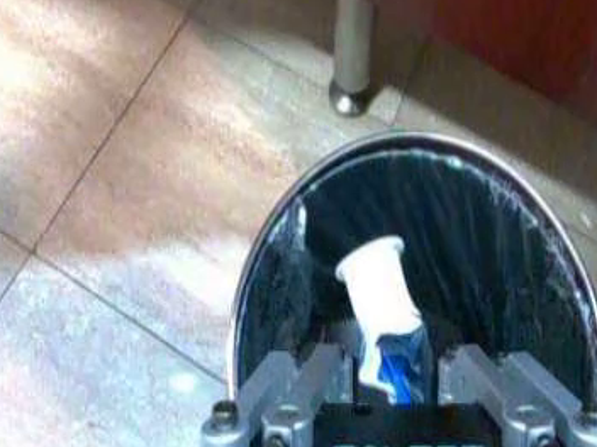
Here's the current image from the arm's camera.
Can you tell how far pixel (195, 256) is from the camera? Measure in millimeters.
632

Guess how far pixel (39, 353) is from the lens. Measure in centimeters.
60.6

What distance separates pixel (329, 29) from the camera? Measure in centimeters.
72.3

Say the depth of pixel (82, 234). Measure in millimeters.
646

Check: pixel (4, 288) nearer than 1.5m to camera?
Yes.

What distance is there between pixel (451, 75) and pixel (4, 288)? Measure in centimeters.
55.3

